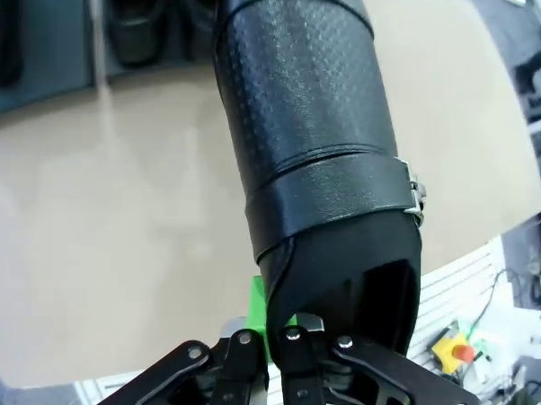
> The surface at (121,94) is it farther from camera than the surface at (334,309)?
yes
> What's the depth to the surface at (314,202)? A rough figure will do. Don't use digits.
ten centimetres
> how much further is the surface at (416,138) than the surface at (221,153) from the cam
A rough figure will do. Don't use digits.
nine centimetres
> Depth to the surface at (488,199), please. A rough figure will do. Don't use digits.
fifty-six centimetres
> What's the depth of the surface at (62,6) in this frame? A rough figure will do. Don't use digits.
thirty-one centimetres
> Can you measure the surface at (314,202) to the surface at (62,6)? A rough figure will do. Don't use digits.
forty-three centimetres
